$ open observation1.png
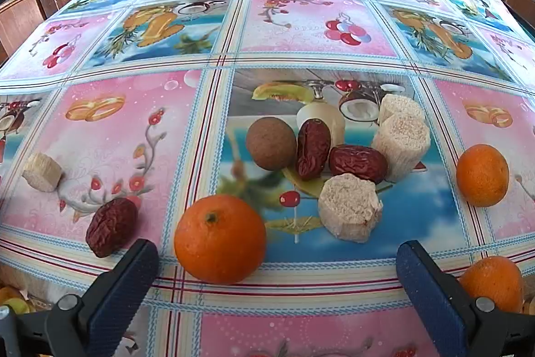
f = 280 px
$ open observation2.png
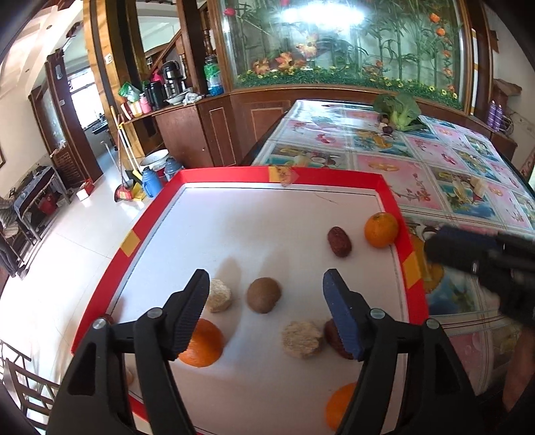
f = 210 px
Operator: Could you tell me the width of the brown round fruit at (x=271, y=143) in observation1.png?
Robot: 2.3cm
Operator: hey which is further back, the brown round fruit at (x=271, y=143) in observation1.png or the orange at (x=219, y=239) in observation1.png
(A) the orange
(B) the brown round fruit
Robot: B
